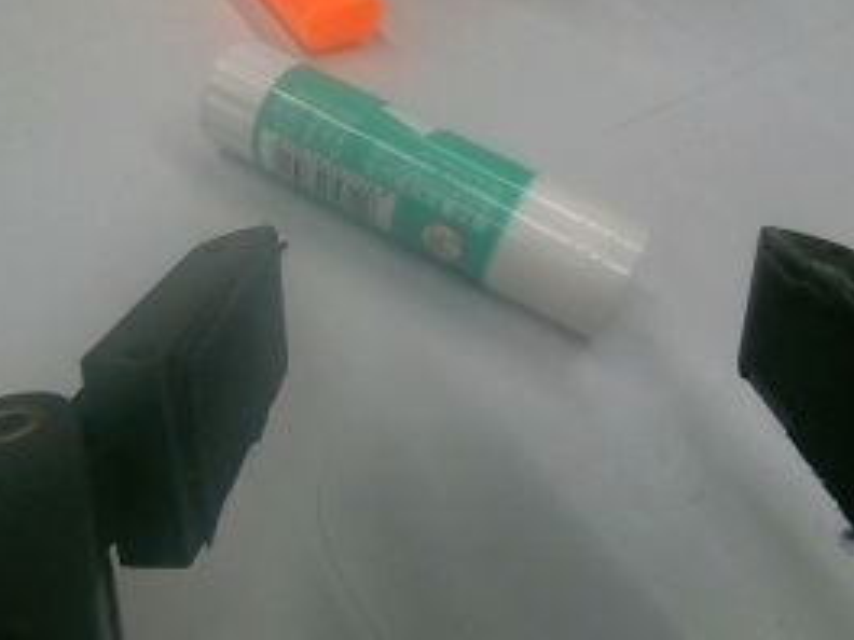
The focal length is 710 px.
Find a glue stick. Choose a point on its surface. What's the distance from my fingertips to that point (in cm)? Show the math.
Where the fingertips would meet: pixel (513, 292), depth ≈ 11.2 cm
Glue stick: pixel (422, 185), depth ≈ 13.8 cm
Ahead = object depth - fingertip depth = 13.8 - 11.2 = 2.6 cm
Right of the fingertips ≈ -1.6 cm
Down from the fingertips ≈ -1.9 cm
Total distance = √(ahead² + right² + down²) = √(2.6² + (-1.6)² + (-1.9)²) = 3.6 cm
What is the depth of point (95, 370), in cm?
6.5
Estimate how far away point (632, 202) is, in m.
0.180
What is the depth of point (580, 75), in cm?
21.2
